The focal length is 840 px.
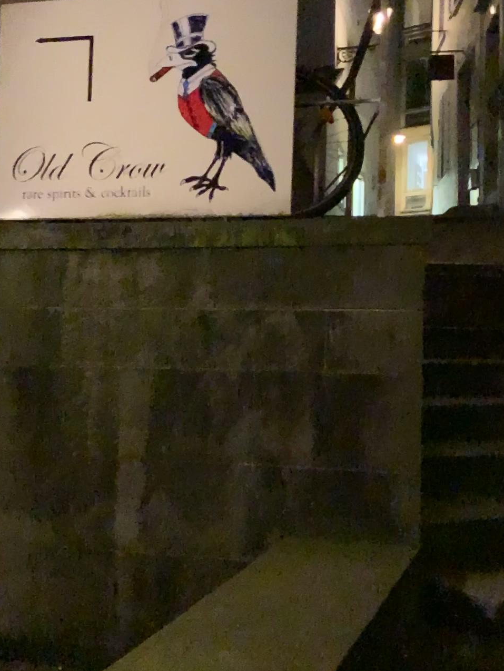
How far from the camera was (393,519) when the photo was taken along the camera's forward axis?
3.01 metres

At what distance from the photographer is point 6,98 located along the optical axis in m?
3.49

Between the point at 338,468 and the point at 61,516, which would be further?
the point at 61,516

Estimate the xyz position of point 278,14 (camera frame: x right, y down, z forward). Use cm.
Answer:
(10, -123, 322)

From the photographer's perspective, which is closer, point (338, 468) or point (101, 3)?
point (338, 468)

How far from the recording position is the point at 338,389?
307cm

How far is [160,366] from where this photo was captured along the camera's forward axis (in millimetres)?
3234

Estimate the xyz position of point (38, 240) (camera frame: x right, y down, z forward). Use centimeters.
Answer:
(-86, -38, 335)

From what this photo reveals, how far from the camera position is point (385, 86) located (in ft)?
10.4

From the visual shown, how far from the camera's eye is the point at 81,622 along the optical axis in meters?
3.30

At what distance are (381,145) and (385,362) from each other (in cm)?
83

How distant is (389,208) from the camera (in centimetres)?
317

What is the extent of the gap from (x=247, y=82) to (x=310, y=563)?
5.96 feet

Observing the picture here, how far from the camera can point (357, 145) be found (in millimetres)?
3265

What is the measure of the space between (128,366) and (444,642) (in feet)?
4.98

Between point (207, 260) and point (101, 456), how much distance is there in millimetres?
883

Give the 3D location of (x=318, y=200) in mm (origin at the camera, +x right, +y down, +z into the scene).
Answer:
(262, -533, 3303)

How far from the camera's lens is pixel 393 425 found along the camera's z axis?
302cm

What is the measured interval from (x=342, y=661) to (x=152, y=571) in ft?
4.69

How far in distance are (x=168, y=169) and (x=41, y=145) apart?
22.2 inches
